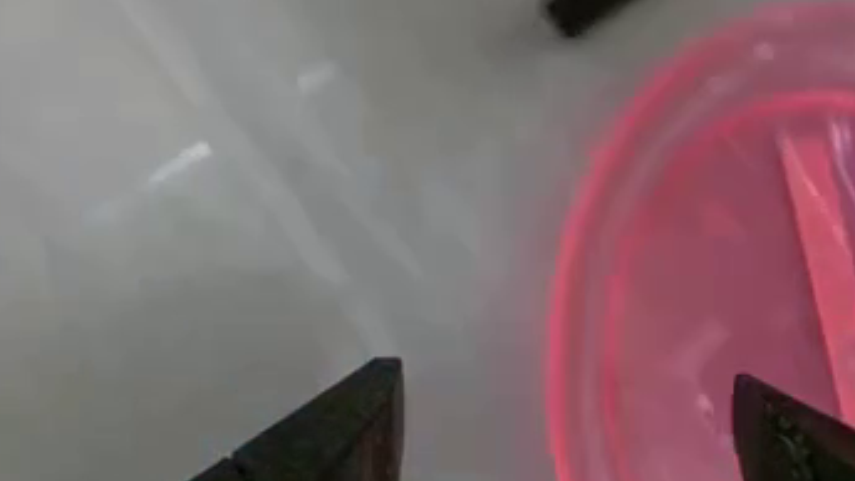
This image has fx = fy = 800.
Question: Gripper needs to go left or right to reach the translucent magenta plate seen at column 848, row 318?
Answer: Right.

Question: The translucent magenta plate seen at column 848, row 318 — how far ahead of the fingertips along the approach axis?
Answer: 5.8 cm.

